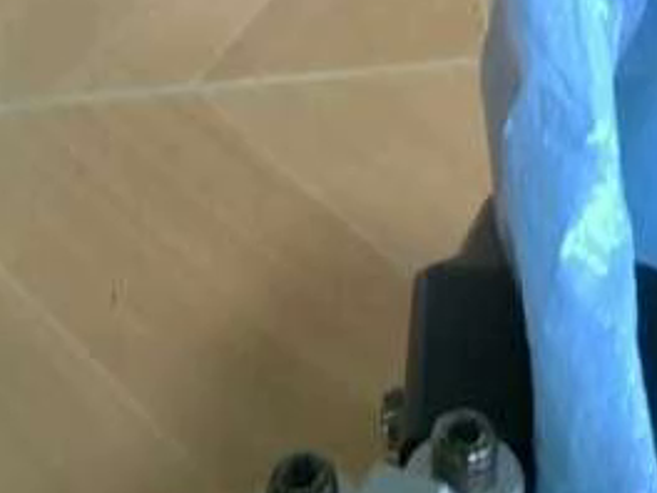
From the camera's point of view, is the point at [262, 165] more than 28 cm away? yes
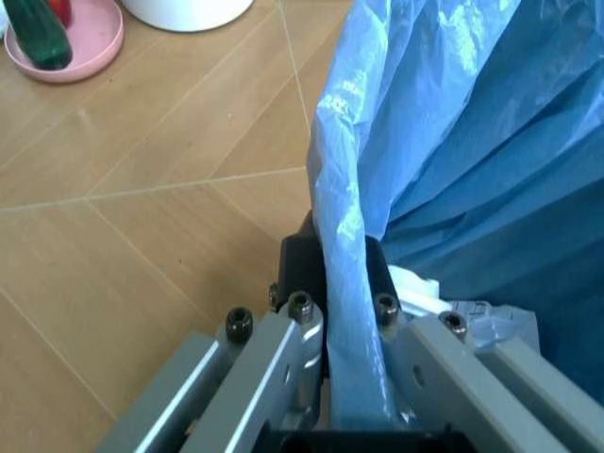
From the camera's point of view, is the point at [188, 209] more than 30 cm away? yes
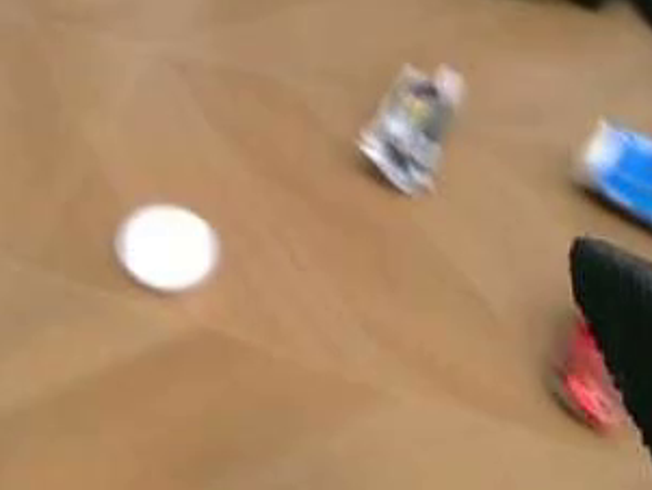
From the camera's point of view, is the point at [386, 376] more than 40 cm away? yes
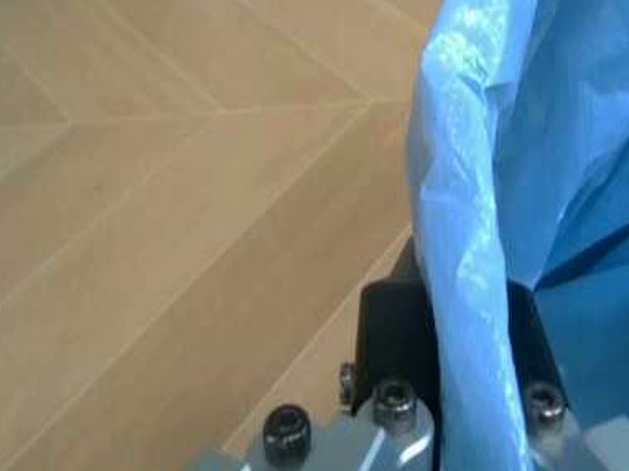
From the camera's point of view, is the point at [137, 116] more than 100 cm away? no
